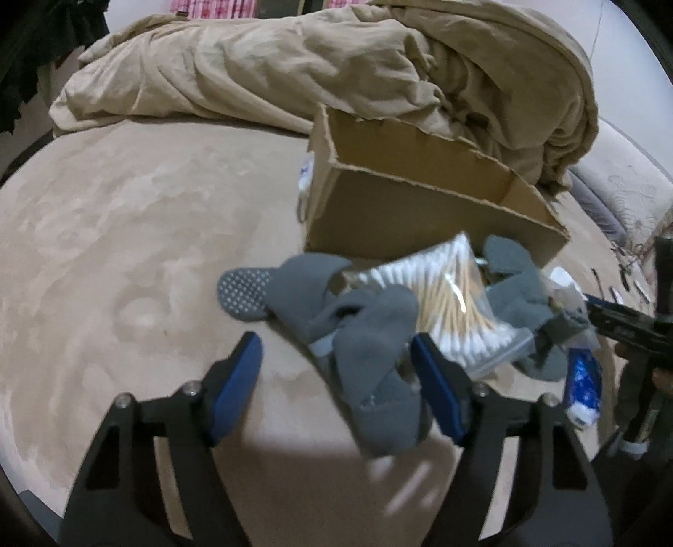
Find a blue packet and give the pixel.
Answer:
(583,385)

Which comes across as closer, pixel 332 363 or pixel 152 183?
pixel 332 363

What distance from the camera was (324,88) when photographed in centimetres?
27.3

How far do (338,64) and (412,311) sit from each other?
1.044 ft

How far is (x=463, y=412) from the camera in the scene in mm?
63

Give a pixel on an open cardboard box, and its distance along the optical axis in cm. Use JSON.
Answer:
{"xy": [421, 211], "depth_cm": 14.1}

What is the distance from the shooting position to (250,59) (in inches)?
9.67

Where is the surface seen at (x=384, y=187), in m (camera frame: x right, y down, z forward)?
(0.026, -0.044, 0.127)

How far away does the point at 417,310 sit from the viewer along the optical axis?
0.102 m

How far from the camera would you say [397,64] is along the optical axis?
251mm

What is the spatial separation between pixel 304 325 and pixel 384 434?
5.4 centimetres

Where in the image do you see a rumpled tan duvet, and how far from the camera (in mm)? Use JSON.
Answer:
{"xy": [337, 72], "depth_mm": 256}

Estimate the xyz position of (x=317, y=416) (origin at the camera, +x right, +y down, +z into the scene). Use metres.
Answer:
(-0.008, 0.067, 0.107)

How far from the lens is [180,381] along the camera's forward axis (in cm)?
10.0

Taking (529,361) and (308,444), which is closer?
(308,444)

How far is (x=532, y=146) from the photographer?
0.326 metres

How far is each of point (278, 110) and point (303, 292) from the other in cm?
29.6

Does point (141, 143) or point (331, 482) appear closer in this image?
point (331, 482)

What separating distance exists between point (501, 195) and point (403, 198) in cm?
23.0

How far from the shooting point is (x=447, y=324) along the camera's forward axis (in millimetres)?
110
